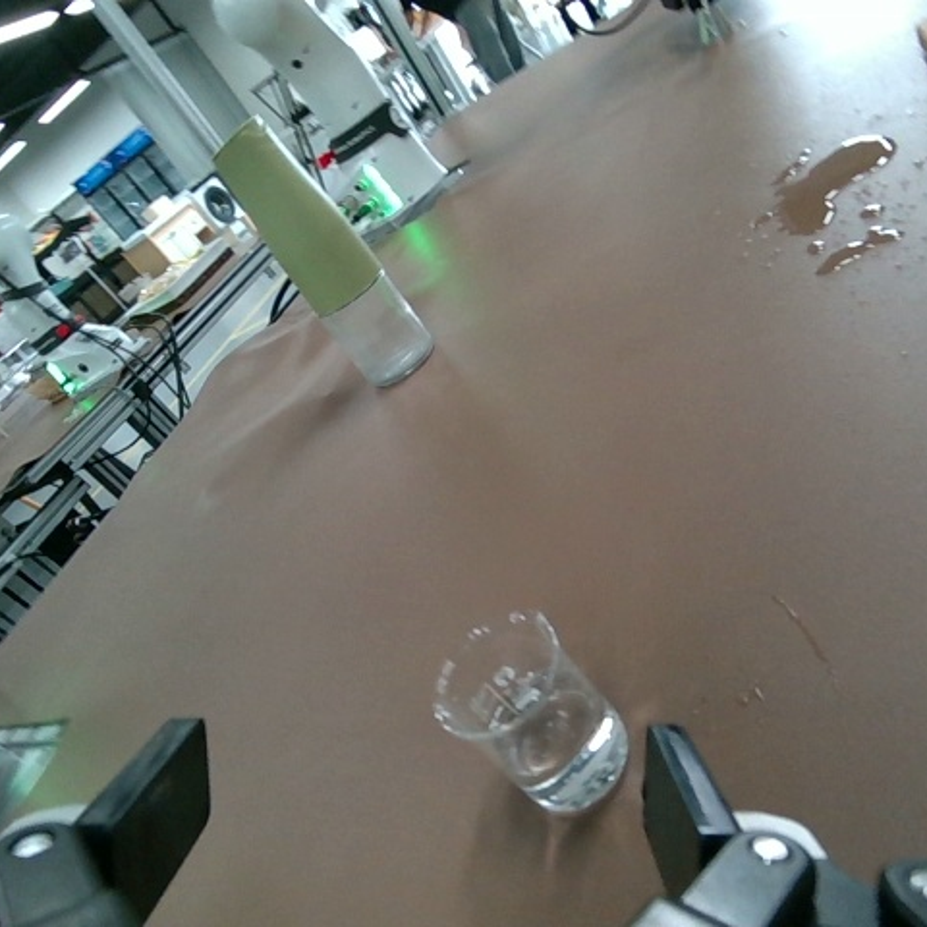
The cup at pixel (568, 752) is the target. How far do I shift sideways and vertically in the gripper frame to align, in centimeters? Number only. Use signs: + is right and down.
(4.1, 4.8)
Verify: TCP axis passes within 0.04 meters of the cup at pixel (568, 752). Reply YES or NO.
NO
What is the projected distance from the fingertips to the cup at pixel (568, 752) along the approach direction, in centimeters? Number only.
8.5
